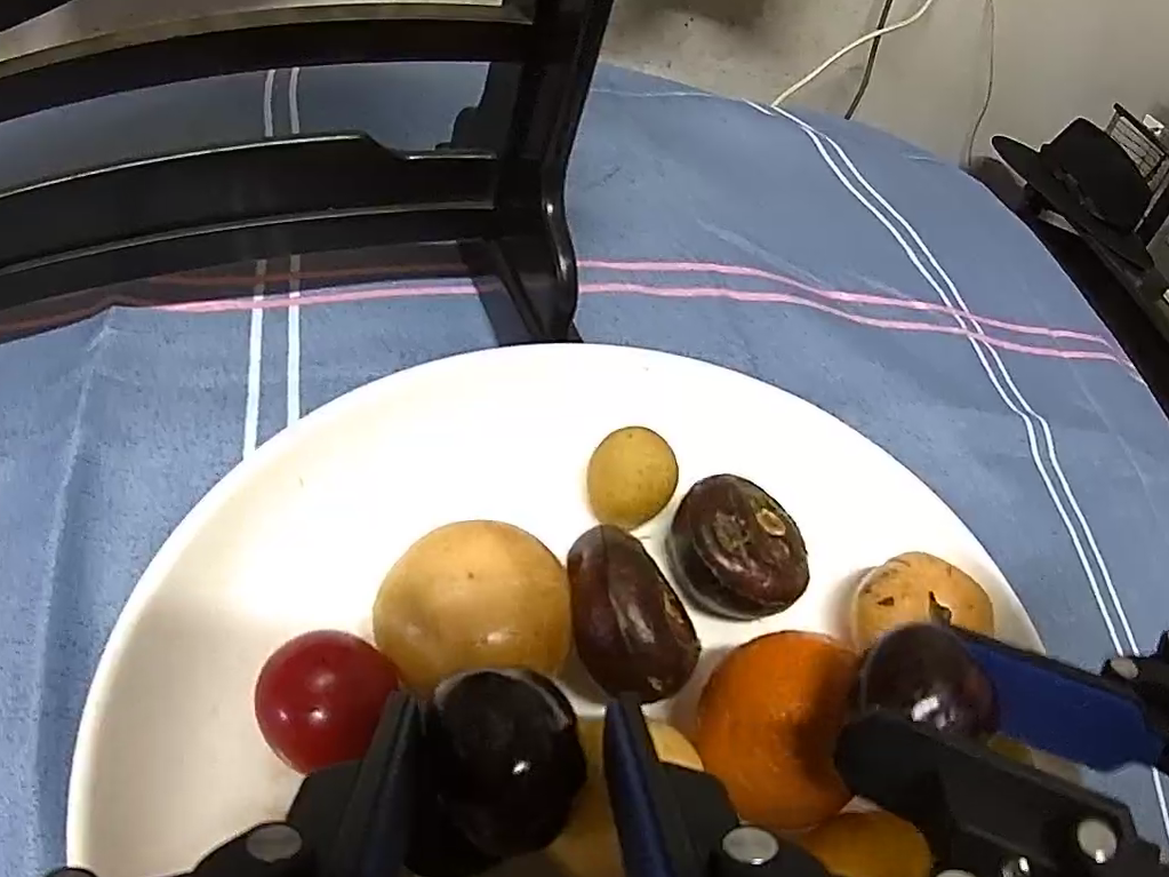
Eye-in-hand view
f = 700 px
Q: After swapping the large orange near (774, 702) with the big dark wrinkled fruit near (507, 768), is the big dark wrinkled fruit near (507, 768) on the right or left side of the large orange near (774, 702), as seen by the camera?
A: Right
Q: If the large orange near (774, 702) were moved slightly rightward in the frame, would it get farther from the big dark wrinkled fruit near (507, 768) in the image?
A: Yes
